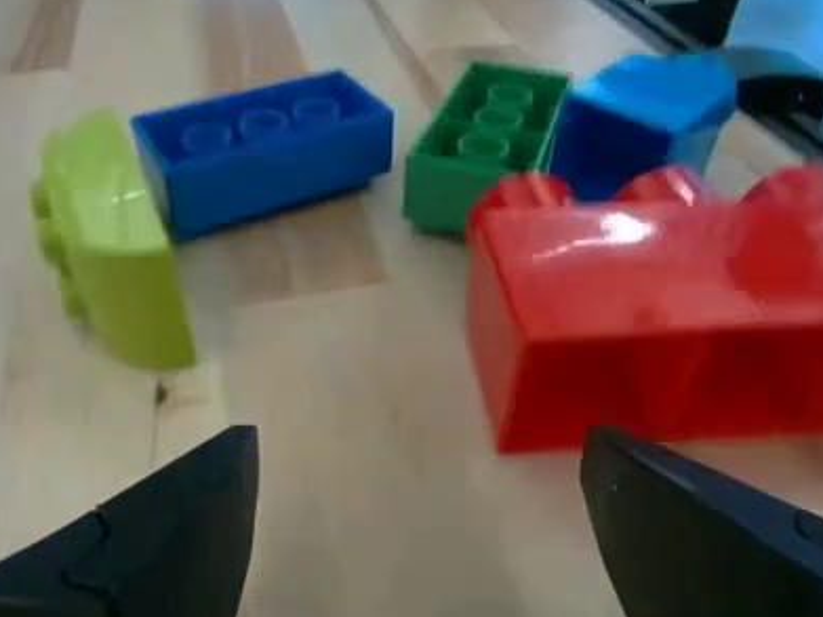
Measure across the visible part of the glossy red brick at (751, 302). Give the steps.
Physical span ~ 5.0 cm
Edge pixels: (745, 193), (760, 437)
Span in pixels = sqrt((760 - 745)**2 + (437 - 193)**2) = 244 px
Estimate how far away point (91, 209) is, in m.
0.136
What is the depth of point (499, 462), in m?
0.131
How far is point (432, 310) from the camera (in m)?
0.162
